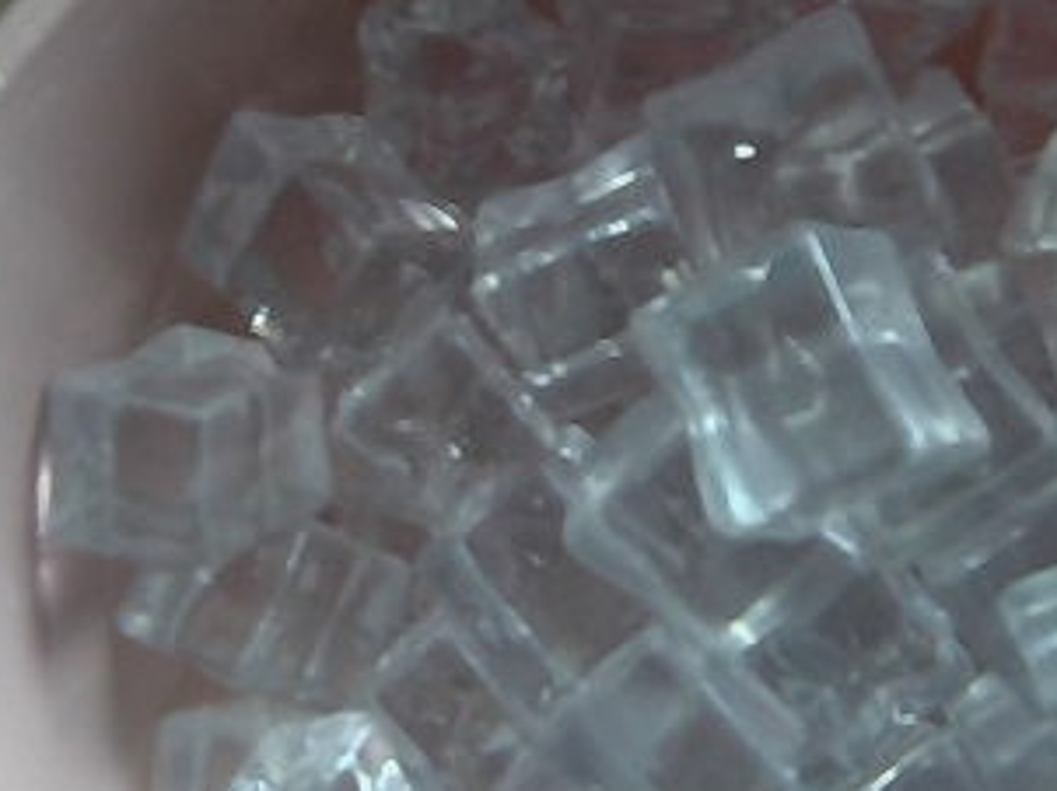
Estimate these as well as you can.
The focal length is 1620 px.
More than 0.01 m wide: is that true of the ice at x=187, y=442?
yes

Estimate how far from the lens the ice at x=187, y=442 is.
0.175 m

